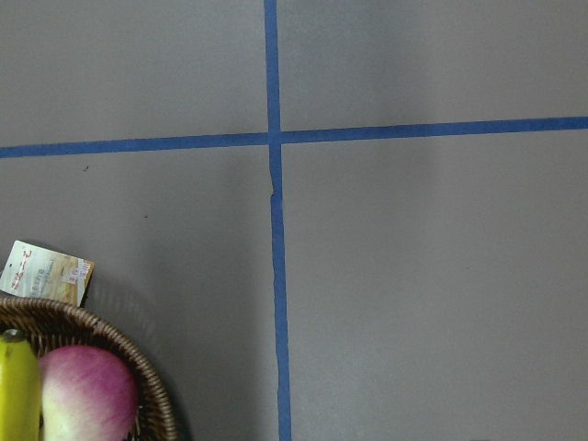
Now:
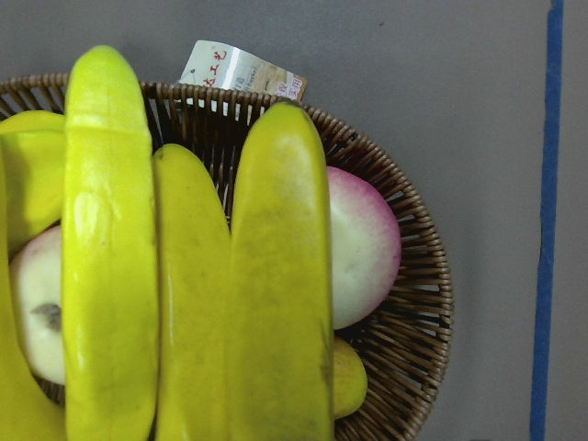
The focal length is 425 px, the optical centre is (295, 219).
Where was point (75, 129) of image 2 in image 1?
out of view
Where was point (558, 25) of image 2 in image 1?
[279, 204]
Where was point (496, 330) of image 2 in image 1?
out of view
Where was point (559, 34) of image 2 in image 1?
[281, 211]
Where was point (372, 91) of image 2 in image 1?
[142, 267]
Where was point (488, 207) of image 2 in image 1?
[236, 348]
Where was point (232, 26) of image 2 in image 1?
[39, 228]
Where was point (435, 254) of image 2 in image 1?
[160, 405]
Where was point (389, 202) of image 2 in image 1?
[135, 363]
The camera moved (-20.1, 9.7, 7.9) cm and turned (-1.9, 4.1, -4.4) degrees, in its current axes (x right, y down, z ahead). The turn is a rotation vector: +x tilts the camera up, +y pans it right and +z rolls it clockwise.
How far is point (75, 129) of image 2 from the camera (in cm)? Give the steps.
Match in image 1: out of view, so can't triangulate
Estimated depth ≈ 16.3 cm
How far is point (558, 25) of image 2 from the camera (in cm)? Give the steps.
Match in image 1: (279, 204)
Lens distortion: small
Without the rotation = (279, 204) rotated by (1.9, -4.1, 4.4) degrees = (250, 187)
Parallax in x = 250 - 558 = -308 px
Pixels from centre = 250 - 295 = -45 px
Depth = (focal length · move right - pixels from centre · move ahead) / parallax = (425 · (-20.1) - (-45) · 7.9) / (-308) = (-8542.5 - (-355.5)) / (-308) = -8187 / (-308) = 26.6 cm
